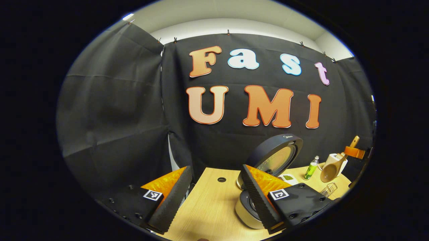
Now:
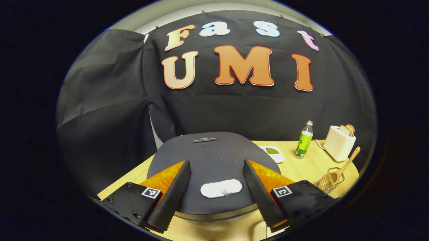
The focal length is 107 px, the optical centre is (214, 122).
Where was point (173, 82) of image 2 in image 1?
[199, 116]
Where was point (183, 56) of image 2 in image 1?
[211, 89]
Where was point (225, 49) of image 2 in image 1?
[255, 90]
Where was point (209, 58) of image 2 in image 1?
[238, 96]
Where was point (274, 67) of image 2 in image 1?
[293, 110]
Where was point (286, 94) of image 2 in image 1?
[298, 133]
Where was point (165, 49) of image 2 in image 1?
[190, 74]
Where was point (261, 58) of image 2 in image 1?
[284, 101]
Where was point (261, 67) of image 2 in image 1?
[283, 111]
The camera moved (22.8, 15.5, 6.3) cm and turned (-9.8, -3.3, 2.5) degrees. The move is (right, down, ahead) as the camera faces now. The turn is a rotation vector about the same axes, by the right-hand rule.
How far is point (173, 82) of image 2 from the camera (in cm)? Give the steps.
Same point in image 1: (199, 116)
Lens distortion: too large to triangulate
Estimated depth: about 70.3 cm
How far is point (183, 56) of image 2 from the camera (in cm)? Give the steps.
Same point in image 1: (211, 89)
Lens distortion: too large to triangulate
Estimated depth: about 60.3 cm
